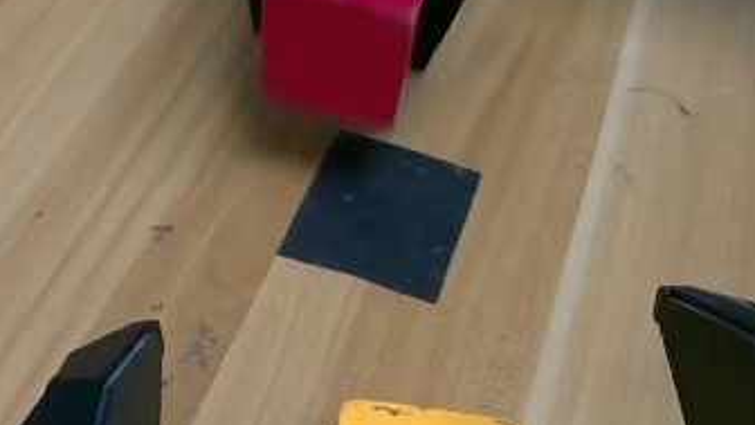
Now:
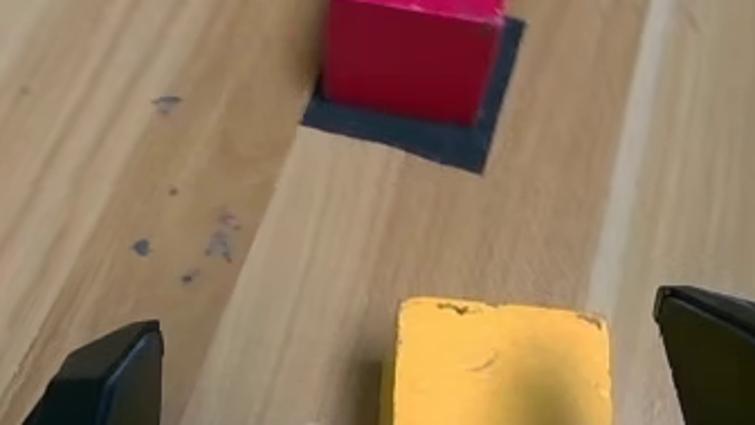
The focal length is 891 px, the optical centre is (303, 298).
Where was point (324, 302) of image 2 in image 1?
[286, 409]
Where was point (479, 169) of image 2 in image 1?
[433, 299]
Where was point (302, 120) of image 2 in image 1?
[279, 251]
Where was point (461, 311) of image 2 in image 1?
[394, 412]
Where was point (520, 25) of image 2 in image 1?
[475, 176]
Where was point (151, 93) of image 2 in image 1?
[149, 221]
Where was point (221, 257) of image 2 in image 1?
[197, 365]
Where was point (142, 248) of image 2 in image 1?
hidden
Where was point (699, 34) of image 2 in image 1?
[634, 191]
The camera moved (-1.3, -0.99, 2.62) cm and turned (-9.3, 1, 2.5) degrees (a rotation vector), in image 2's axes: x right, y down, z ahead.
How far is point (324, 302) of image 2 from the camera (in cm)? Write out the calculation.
In image 1: (286, 409)
Lens distortion: small
Without the rotation = (286, 409) rotated by (9.3, -1, -2.5) degrees = (272, 265)
Disparity in x = 272 − 324 = -52 px
Pixels from centre = 272 − 303 = -31 px
Depth = (focal length × move right − pixels from centre × move ahead) ÷ disparity = (891 × (-1.3) − (-31) × 2.62) ÷ (-52) = (-1158.3 − (-81.22)) ÷ (-52) = -1077.08 ÷ (-52) = 20.7 cm
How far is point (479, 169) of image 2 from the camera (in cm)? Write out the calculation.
In image 1: (433, 299)
Lens distortion: small
Without the rotation = (433, 299) rotated by (9.3, -1, -2.5) degrees = (416, 148)
Disparity in x = 416 − 479 = -63 px
Pixels from centre = 416 − 303 = 113 px
Depth = (focal length × move right − pixels from centre × move ahead) ÷ disparity = (891 × (-1.3) − 113 × 2.62) ÷ (-63) = (-1158.3 − 296.06) ÷ (-63) = -1454.36 ÷ (-63) = 23.1 cm
